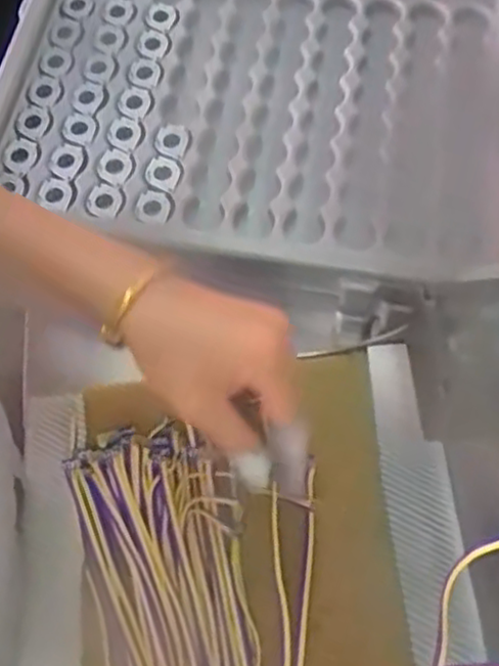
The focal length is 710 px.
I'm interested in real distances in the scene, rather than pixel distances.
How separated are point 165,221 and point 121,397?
12.8 centimetres

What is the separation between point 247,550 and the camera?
0.428 meters

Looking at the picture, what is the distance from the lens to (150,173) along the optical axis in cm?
51.7

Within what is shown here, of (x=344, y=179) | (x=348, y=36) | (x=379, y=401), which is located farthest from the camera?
(x=348, y=36)

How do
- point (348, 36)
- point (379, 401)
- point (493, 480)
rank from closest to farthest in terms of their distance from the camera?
point (493, 480)
point (379, 401)
point (348, 36)

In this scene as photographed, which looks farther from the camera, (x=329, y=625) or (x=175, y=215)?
(x=175, y=215)

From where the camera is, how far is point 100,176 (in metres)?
0.520

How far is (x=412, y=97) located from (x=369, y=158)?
0.070 metres

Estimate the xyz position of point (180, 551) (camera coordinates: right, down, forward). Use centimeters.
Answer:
(-4.1, 13.0, 43.6)

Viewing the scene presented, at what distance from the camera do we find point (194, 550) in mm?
433

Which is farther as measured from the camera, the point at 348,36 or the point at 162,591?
the point at 348,36

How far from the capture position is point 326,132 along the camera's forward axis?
53.5 centimetres

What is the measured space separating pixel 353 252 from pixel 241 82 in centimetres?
19.1

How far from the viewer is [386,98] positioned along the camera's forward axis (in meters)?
0.546

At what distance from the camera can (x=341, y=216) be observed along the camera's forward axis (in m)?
0.492

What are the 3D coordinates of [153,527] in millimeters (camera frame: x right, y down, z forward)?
(-58, 117, 444)

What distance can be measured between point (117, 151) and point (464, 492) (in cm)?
34.2

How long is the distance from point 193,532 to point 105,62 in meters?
0.369

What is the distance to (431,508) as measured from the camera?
43.5cm

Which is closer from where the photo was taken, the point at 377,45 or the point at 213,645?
the point at 213,645

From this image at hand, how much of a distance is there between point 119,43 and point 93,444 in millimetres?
330

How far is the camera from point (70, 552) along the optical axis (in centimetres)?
44.9

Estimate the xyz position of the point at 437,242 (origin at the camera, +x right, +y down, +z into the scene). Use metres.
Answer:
(0.126, -0.060, 0.470)
